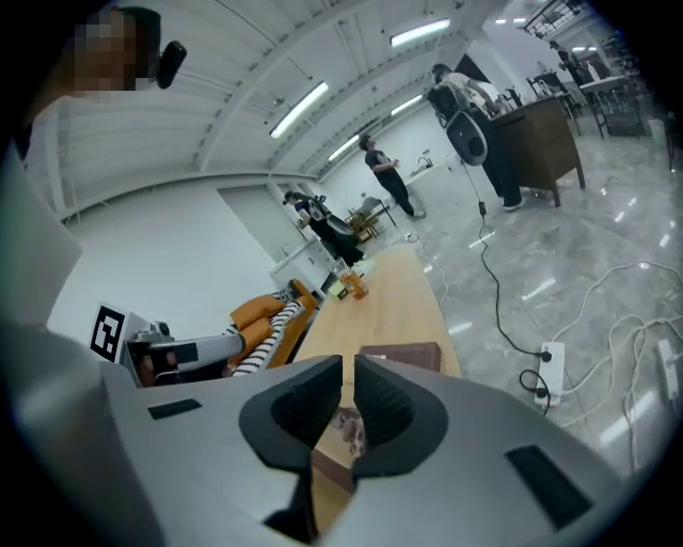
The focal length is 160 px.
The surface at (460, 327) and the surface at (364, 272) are 0.6 m apart.
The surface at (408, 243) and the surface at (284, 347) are 1.9 m apart.
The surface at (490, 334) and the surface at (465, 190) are 2.7 m apart.
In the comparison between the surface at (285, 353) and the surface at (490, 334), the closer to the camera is the surface at (490, 334).
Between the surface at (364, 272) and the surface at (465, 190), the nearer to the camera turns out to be the surface at (364, 272).
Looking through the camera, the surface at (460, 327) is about 0.7 m away.
